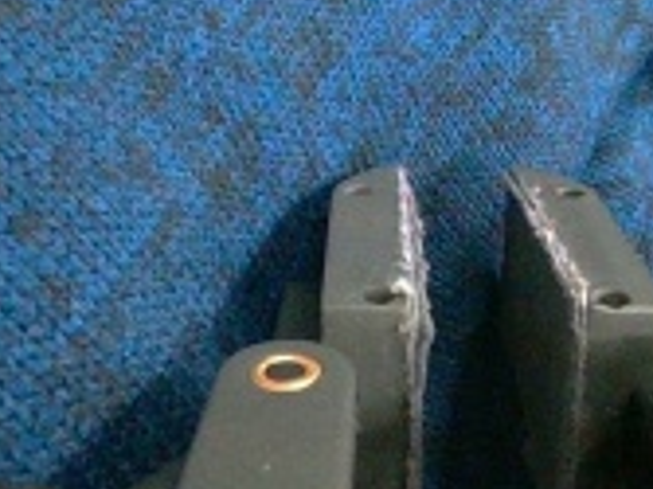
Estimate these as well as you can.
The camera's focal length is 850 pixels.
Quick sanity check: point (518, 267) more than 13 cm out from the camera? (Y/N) N
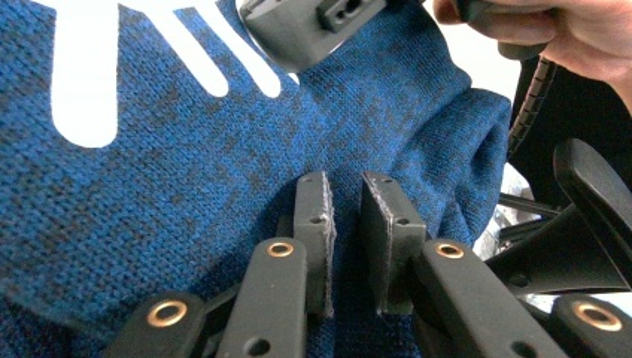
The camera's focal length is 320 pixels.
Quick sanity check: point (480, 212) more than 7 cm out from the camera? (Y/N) Y
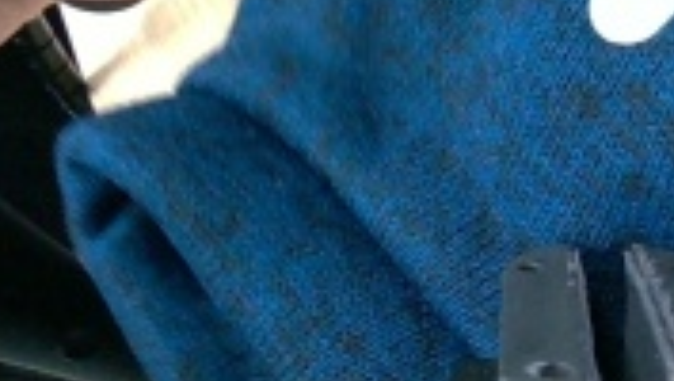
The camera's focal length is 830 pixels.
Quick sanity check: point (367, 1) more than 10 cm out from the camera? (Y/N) Y
